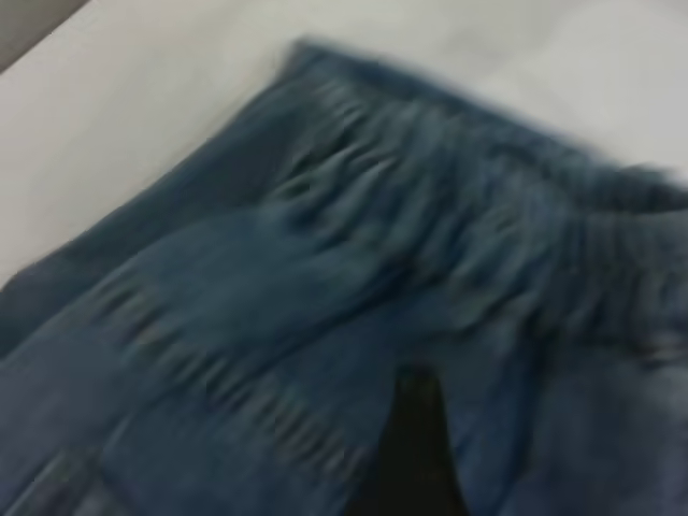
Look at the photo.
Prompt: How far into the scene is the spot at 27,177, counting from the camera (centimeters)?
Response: 26.1cm

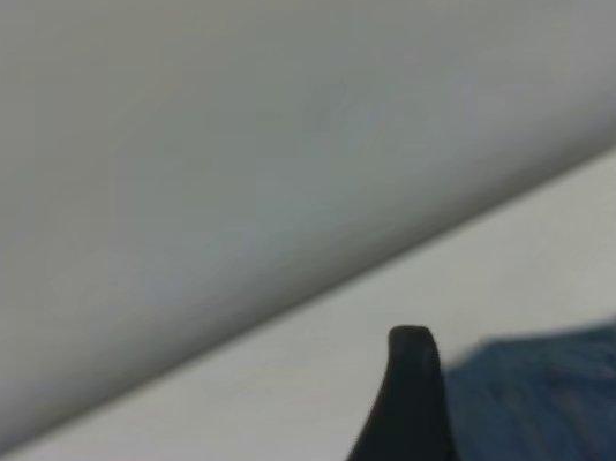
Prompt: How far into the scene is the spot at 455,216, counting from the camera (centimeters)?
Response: 93.9cm

